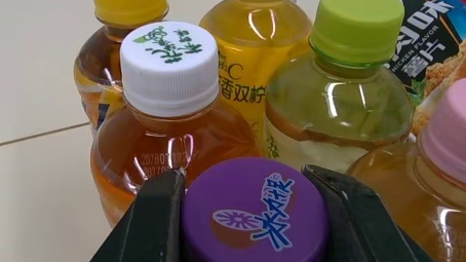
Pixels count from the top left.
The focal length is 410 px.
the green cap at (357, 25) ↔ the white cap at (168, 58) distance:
6.5 centimetres
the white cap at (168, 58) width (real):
2.7 centimetres
